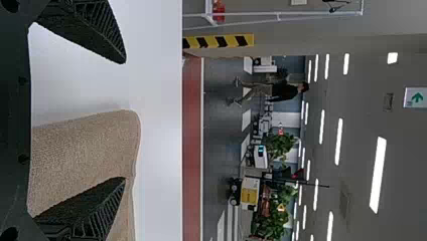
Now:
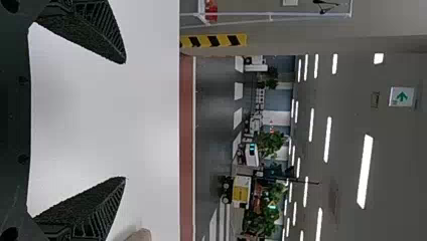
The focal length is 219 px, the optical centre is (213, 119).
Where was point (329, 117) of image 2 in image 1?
[340, 119]
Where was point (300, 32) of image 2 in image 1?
[309, 32]
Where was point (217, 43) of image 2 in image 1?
[224, 44]
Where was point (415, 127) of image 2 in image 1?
out of view
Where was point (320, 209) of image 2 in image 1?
[331, 213]
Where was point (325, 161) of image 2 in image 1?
[336, 163]
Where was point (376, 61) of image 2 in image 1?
[389, 61]
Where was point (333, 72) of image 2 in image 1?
[345, 73]
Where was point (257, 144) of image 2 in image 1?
[266, 145]
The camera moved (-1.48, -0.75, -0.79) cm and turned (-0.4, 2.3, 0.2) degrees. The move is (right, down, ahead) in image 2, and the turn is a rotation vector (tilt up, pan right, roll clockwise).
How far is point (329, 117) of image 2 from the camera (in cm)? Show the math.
In image 1: (340, 119)
Lens distortion: small
With the camera's turn undone = (340, 119) rotated by (0.4, -2.3, -0.2) degrees = (329, 117)
Disparity in x = 329 - 329 = 0 px, too small to triangulate
Depth ≈ 584.8 cm
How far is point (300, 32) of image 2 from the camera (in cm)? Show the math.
In image 1: (309, 32)
Lens distortion: small
With the camera's turn undone = (309, 32) rotated by (0.4, -2.3, -0.2) degrees = (299, 31)
Disparity in x = 299 - 300 = -1 px, too small to triangulate
Depth ≈ 182.5 cm
